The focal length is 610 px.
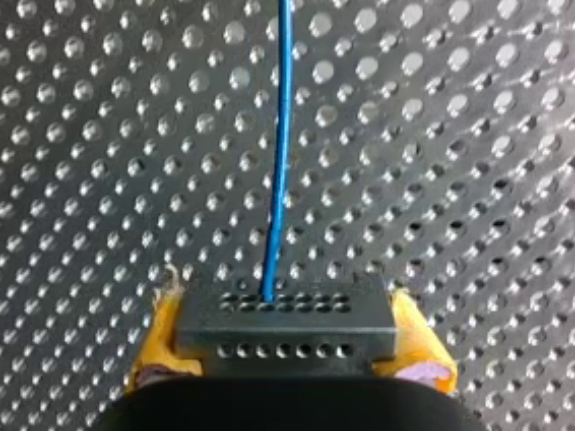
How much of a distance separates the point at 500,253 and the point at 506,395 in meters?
0.085

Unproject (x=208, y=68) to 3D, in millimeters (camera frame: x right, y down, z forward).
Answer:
(-38, -70, 292)

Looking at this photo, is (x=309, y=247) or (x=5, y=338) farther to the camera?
(x=5, y=338)

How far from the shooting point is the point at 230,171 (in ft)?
1.015

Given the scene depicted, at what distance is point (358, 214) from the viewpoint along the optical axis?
12.22 inches

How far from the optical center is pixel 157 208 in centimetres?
32.3

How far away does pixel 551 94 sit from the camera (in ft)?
0.910

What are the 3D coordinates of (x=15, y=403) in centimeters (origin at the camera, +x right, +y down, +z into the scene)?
(-17.5, 12.1, 38.9)

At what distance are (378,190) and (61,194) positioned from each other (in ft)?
0.552

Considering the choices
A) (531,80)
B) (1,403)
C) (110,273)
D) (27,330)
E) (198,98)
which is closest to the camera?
(531,80)

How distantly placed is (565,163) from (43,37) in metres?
0.254

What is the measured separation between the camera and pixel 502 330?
0.320 meters

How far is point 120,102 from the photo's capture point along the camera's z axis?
30.4 centimetres

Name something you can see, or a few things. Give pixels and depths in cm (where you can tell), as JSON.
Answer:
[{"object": "dark grey rectangular connector", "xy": [285, 340], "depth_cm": 10.9}, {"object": "thin blue cable", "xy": [279, 153]}]

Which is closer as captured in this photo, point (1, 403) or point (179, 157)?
point (179, 157)

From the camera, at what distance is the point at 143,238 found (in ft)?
1.087

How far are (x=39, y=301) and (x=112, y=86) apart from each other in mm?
139

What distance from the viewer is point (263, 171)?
1.009ft
